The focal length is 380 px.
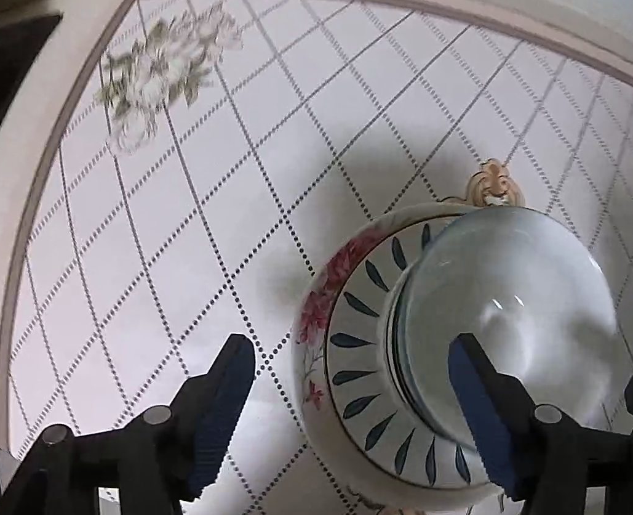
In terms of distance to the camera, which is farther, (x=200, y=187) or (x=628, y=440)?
(x=200, y=187)

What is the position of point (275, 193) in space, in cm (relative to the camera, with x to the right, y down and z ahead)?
(-3.3, -5.0, 29.4)

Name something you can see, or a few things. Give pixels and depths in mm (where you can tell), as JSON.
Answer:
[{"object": "white bowl", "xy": [507, 303], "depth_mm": 180}, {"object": "desk", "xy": [200, 204], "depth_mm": 289}, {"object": "wider flowered dish", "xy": [329, 291]}, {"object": "leaf-patterned bowl", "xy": [366, 346]}]

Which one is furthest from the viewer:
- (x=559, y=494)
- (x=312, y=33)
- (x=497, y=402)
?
(x=312, y=33)

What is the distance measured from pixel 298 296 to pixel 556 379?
18.2 cm

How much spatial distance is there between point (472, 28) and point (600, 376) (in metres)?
0.397

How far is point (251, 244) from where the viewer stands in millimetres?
282

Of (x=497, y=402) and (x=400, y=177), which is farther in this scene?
(x=400, y=177)

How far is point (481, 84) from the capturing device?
335 mm

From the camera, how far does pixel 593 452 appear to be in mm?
59

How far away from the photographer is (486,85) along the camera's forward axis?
1.102 ft

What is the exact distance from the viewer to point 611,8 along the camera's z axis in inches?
12.04

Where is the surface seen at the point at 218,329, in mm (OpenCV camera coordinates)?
(-72, 53, 266)

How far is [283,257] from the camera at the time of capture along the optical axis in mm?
281

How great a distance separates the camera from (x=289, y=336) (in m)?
0.267

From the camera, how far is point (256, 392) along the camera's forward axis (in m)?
0.256

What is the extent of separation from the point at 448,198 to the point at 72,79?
1.353 ft

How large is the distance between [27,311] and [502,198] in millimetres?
436
